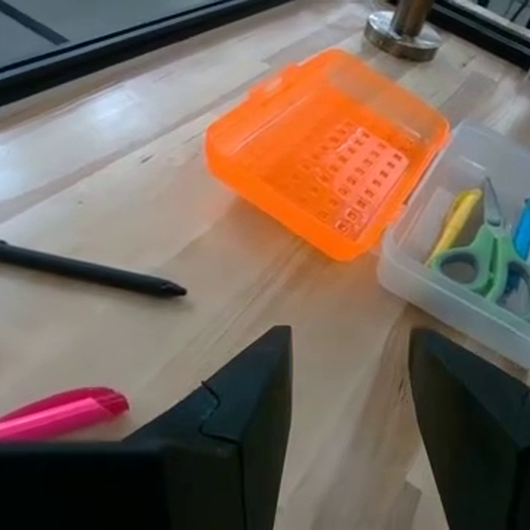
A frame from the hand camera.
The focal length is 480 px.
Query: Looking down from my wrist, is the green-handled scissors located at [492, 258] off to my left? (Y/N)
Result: N
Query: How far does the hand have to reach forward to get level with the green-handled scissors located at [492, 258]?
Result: The forward distance from the fingertips along the gripper's axis to the green-handled scissors located at [492, 258] is 22.3 cm.
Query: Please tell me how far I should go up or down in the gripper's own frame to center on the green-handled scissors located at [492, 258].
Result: The TCP, moving up or down in gripper coordinates to center on the green-handled scissors located at [492, 258], needs to go 5.2 cm down.
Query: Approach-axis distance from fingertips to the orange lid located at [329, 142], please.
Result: In the pointing direction, the distance still to close between the jaws and the orange lid located at [329, 142] is 31.9 cm.
